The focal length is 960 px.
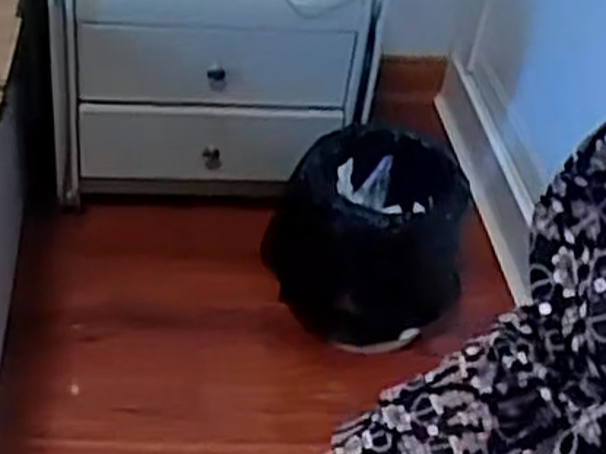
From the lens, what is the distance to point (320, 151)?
1422 millimetres

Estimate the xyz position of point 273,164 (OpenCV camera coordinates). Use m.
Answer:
(-0.046, -0.099, 1.511)

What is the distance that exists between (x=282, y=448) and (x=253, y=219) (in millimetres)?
421

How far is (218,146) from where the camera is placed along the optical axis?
1.486 metres

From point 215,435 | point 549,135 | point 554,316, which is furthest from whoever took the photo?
point 549,135

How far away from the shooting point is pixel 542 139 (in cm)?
165.6

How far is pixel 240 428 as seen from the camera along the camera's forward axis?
1287mm

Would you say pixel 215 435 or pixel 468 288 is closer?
pixel 215 435

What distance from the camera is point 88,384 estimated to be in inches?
52.37

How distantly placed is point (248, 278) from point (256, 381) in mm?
198

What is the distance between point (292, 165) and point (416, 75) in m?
0.646

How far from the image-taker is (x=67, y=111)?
1.430 meters

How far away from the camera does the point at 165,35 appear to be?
4.662ft

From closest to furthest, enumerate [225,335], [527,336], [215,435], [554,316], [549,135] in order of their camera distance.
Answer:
1. [554,316]
2. [527,336]
3. [215,435]
4. [225,335]
5. [549,135]

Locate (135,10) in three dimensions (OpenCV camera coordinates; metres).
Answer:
(-0.248, -0.320, 1.392)

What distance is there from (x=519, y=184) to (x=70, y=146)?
74.4 cm

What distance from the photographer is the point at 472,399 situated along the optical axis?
0.443 m

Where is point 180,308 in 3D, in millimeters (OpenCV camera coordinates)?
(-187, 124, 1454)

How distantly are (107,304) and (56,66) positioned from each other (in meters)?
0.369

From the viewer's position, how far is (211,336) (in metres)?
1.412

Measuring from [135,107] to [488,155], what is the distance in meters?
0.743

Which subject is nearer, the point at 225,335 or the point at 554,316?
the point at 554,316

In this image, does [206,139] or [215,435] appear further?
[206,139]
